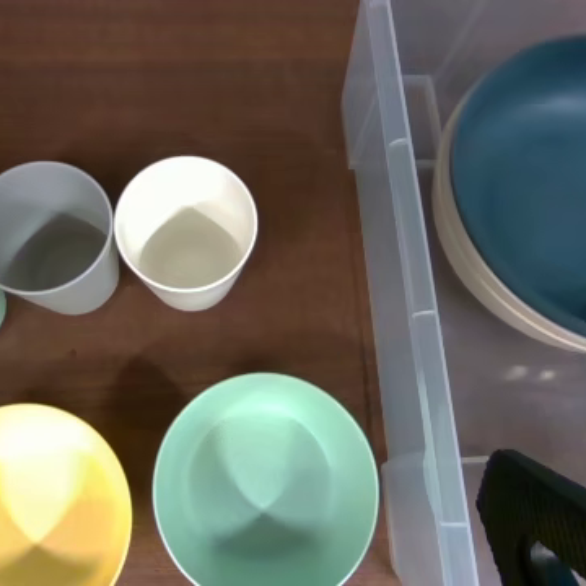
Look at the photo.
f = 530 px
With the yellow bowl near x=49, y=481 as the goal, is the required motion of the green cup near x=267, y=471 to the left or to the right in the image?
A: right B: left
B
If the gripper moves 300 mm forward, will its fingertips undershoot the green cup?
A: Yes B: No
B
